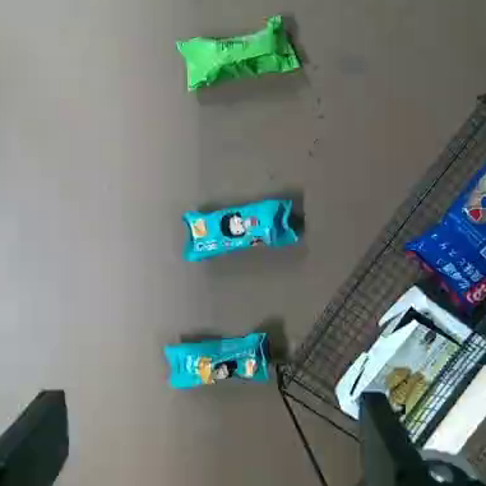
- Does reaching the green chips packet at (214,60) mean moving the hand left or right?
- Left
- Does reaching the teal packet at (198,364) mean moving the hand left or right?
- Left
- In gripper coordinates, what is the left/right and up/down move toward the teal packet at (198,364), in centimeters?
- Left 4.5cm / down 15.2cm
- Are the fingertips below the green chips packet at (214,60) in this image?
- Yes
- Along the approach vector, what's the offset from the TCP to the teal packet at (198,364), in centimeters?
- 38.9cm
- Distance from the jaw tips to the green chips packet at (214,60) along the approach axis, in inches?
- 15.3in
